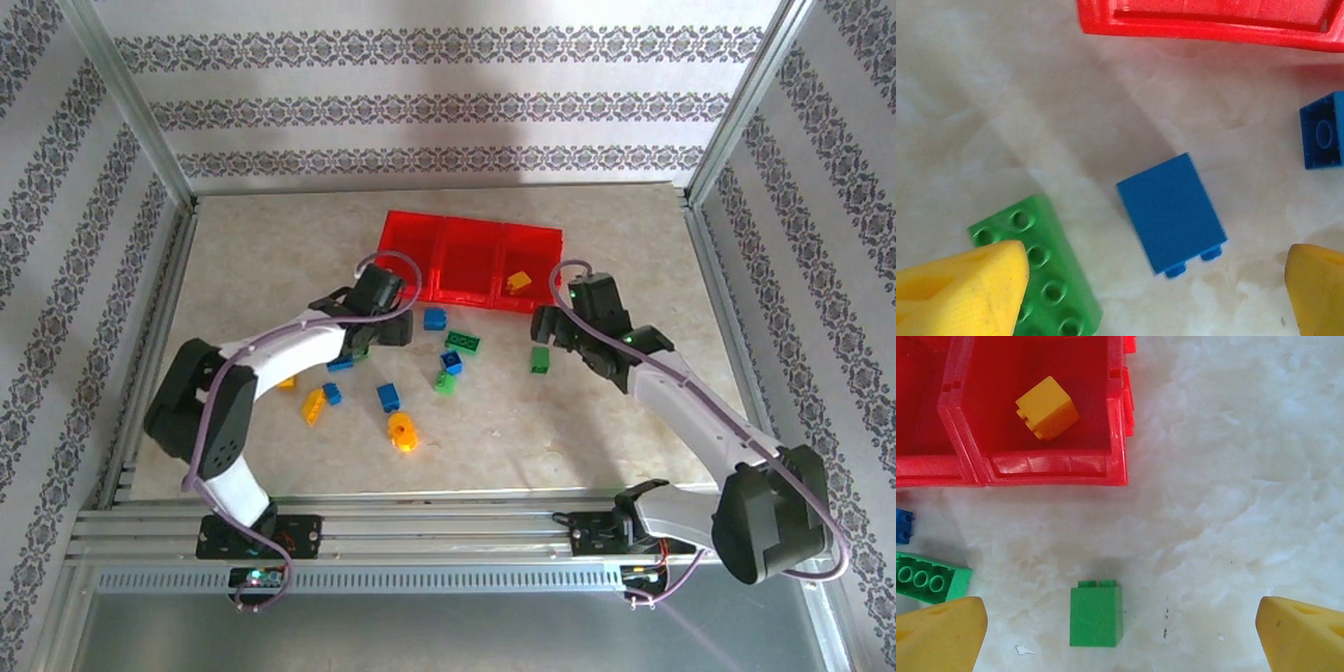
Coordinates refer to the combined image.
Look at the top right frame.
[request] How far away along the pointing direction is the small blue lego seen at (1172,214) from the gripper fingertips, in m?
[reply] 0.032 m.
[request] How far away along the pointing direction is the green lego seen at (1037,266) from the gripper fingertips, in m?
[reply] 0.025 m.
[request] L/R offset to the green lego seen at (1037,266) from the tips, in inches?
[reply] Left 1.9 in.
